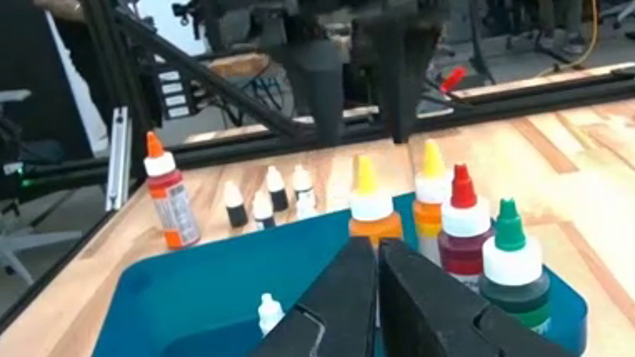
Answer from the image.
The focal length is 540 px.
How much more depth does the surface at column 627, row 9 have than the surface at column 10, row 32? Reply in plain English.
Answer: That's about 1.41 metres.
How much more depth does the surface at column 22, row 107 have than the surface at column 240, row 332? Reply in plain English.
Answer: That's about 2.44 metres.
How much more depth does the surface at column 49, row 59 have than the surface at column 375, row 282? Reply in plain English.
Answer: That's about 2.73 metres.
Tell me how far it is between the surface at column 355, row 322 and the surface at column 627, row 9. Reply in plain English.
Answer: Best guess: 4.94 metres.
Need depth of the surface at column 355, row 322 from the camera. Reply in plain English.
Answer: 0.07 metres, roughly.
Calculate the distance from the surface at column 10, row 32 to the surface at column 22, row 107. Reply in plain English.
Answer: approx 0.38 metres
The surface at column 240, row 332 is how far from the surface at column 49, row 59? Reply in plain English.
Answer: Close to 2.85 metres.
